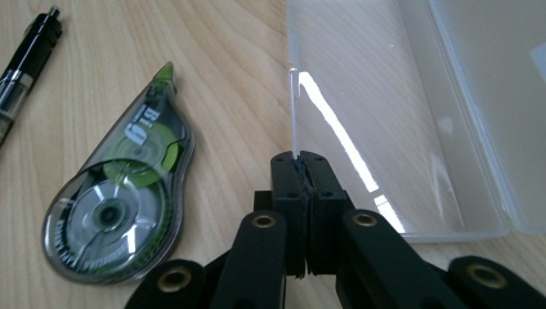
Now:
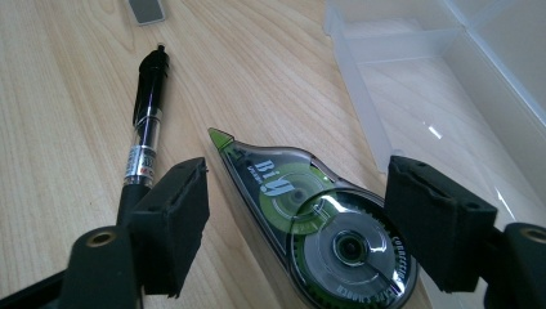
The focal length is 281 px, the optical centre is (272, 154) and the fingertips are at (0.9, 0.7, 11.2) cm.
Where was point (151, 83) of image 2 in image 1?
[28, 46]
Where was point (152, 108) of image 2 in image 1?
[20, 72]
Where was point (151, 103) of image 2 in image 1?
[20, 67]
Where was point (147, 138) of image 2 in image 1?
[4, 102]
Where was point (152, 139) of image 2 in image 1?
[12, 104]
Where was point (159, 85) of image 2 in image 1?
[35, 50]
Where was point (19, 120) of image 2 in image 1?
out of view
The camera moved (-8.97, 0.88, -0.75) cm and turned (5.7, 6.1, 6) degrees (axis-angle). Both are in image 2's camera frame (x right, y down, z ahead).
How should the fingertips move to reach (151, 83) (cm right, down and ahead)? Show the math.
Same point in image 1: (28, 46)
Lens distortion: small
Corrected for the turn = (28, 46) rotated by (-5.7, -6.1, -6) degrees = (-31, 97)
Disparity in x = -31 − 151 = -182 px
Pixels from centre = -31 − 272 = -303 px
Depth = (focal length × move right − pixels from centre × move ahead) ÷ disparity = (281 × (-8.97) − (-303) × (-0.75)) ÷ (-182) = (-2520.57 − 227.25) ÷ (-182) = -2747.82 ÷ (-182) = 15.1 cm
Right of the camera = (x − centre x) × depth ÷ focal length = (151 − 272) × 15.1 ÷ 281 = -6.5 cm
Down from the camera = (y − centre y) × depth ÷ focal length = (83 − 154) × 15.1 ÷ 281 = -3.8 cm
From the fingertips = (right, down, depth) − fingertips = (-6.5, -3.8, 15.1) − (0.9, 0.7, 11.2) = (-7.4, -4.5, 3.9) cm
Between the fingers? no
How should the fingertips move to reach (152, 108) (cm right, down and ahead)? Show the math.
Same point in image 1: (20, 72)
Lens distortion: small
Corrected for the turn = (20, 72) rotated by (-5.7, -6.1, -6) degrees = (-40, 125)
Disparity in x = -40 − 152 = -192 px
Pixels from centre = -40 − 272 = -312 px
Depth = (focal length × move right − pixels from centre × move ahead) ÷ disparity = (281 × (-8.97) − (-312) × (-0.75)) ÷ (-192) = (-2520.57 − 234) ÷ (-192) = -2754.57 ÷ (-192) = 14.3 cm
Right of the camera = (x − centre x) × depth ÷ focal length = (152 − 272) × 14.3 ÷ 281 = -6.1 cm
Down from the camera = (y − centre y) × depth ÷ focal length = (108 − 154) × 14.3 ÷ 281 = -2.3 cm
From the fingertips = (right, down, depth) − fingertips = (-6.1, -2.3, 14.3) − (0.9, 0.7, 11.2) = (-7.0, -3.0, 3.1) cm
Between the fingers? no
